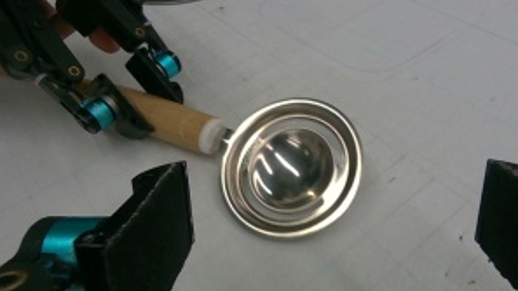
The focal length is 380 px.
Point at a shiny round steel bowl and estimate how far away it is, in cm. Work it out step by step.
Pixel: (290, 168)
Edge pixels: (222, 178), (362, 158)
Apparent span = sqrt((362 - 222)^2 + (178 - 158)^2) = 141 px
Physical span ≈ 7.1 cm
Depth = focal length * physical span / apparent span = 380 * 7.1 / 141 = 19.1 cm
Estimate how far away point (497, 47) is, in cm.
25.2
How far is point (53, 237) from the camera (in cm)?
7.3
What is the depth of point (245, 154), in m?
0.196
